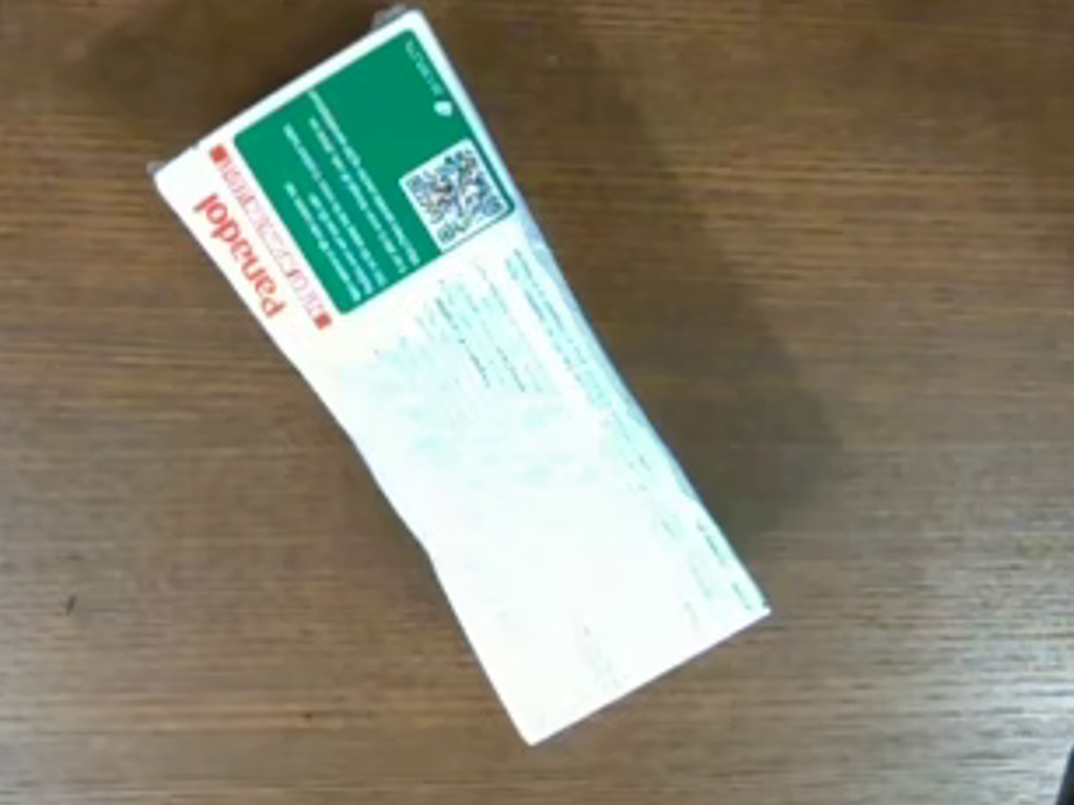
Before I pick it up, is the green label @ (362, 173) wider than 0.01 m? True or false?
True.
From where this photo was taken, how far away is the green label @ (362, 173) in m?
0.184 m.
